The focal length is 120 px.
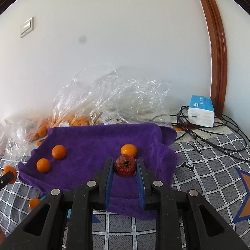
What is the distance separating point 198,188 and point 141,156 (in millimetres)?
140

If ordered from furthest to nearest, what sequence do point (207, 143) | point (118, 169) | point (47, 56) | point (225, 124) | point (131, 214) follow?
point (47, 56) → point (225, 124) → point (207, 143) → point (131, 214) → point (118, 169)

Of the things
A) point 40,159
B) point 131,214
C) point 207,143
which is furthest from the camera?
point 207,143

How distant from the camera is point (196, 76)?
40.1 centimetres

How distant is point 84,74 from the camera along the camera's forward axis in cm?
40.0

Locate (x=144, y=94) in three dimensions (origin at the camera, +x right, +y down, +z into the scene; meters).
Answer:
(0.060, -0.093, 0.354)

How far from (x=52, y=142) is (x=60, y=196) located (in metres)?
0.319

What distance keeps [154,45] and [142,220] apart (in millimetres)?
493

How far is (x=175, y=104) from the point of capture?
457 mm

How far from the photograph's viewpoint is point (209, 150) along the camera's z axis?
0.235 metres

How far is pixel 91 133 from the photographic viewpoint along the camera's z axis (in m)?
0.332

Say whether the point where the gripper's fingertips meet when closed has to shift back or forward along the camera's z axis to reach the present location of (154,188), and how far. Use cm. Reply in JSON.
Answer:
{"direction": "back", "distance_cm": 5.6}

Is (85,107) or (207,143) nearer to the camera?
(207,143)

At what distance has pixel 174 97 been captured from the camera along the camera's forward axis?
0.445 metres

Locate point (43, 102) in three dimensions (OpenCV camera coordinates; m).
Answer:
(-0.374, -0.110, 0.444)

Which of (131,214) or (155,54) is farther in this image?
(155,54)

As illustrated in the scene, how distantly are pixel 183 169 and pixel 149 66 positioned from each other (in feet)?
1.173

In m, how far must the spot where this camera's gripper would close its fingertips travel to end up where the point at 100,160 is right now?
0.147

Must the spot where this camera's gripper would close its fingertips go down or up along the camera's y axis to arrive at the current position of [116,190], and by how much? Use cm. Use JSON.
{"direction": "down", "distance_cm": 7.4}

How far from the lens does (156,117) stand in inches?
14.37

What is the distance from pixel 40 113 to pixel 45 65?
23.1cm

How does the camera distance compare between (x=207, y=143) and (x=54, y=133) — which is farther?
(x=54, y=133)

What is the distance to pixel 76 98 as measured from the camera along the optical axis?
39.9cm

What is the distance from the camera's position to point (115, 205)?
143 millimetres

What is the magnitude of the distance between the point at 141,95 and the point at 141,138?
14.5 centimetres

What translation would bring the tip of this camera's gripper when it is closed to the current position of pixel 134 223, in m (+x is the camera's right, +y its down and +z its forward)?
(0.014, 0.107, 0.008)

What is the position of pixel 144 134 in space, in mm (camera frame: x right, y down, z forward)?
(49, 23, 298)
